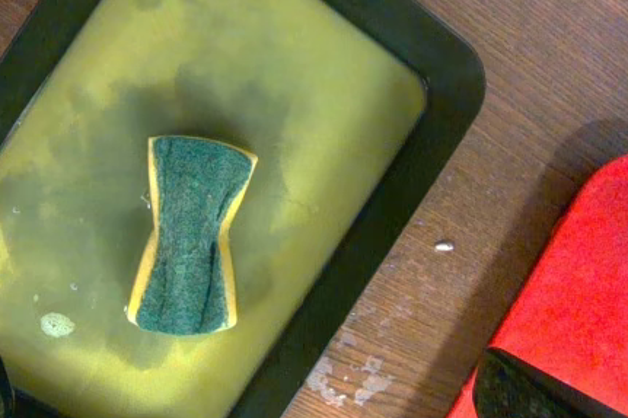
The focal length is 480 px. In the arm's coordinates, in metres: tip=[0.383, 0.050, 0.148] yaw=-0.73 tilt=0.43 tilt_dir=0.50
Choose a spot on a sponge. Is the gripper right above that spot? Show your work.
Sponge: at (181, 305)
Going straight down, the gripper lands at: (201, 271)
Error right in the image ~ -0.009 m
Error up in the image ~ -0.016 m
Image right, in the arm's axes = (cos(yaw), sin(yaw)) = (cos(-0.73), sin(-0.73)) = (0.745, -0.667)
Image up, in the arm's axes = (-sin(yaw), cos(yaw)) = (0.667, 0.745)
Move = error right * image right + error up * image up = -0.009 * (0.745, -0.667) + (-0.016) * (0.667, 0.745) = (-0.017, -0.006) m
Goal = tip + move = (0.383, 0.050) + (-0.017, -0.006) = (0.366, 0.044) m
Length of the move = sqrt((-0.017)**2 + (-0.006)**2) = 0.018 m
Lined up (within 0.02 m)? 0.018 < 0.02, so yes
